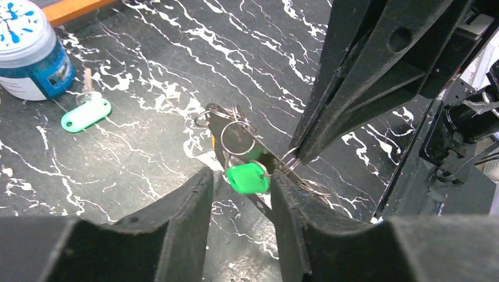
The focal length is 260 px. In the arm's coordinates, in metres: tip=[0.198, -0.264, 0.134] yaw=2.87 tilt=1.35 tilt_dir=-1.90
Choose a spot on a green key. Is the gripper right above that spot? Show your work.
Green key: at (248, 183)
Spot straight below the gripper: (212, 213)
Offset right in the image ≈ 0.010 m
Offset up in the image ≈ 0.001 m
Image right, in the arm's axes = (cos(yaw), sin(yaw)) = (cos(2.87), sin(2.87)) = (-0.963, 0.268)
Image up, in the arm's axes = (-sin(yaw), cos(yaw)) = (-0.268, -0.963)
Move = offset right × image right + offset up × image up = 0.010 × (-0.963, 0.268) + 0.001 × (-0.268, -0.963) = (-0.010, 0.002) m
Goal = tip + move = (0.198, -0.264) + (-0.010, 0.002) = (0.188, -0.262) m
Length of the move = √((-0.010)² + 0.002²) = 0.010 m
Lined up (within 0.02 m)? 0.010 < 0.02, so yes
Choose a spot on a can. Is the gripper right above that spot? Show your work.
Can: at (37, 69)
Spot straight below the gripper: (212, 213)
Offset right in the image ≈ -0.169 m
Offset up in the image ≈ 0.109 m
Image right, in the arm's axes = (cos(yaw), sin(yaw)) = (cos(2.87), sin(2.87)) = (-0.963, 0.268)
Image up, in the arm's axes = (-sin(yaw), cos(yaw)) = (-0.268, -0.963)
Move = offset right × image right + offset up × image up = -0.169 × (-0.963, 0.268) + 0.109 × (-0.268, -0.963) = (0.134, -0.150) m
Goal = tip + move = (0.198, -0.264) + (0.134, -0.150) = (0.332, -0.414) m
Length of the move = √(0.134² + (-0.150)²) = 0.201 m
Lined up (within 0.02 m)? 0.201 ≥ 0.02, so no
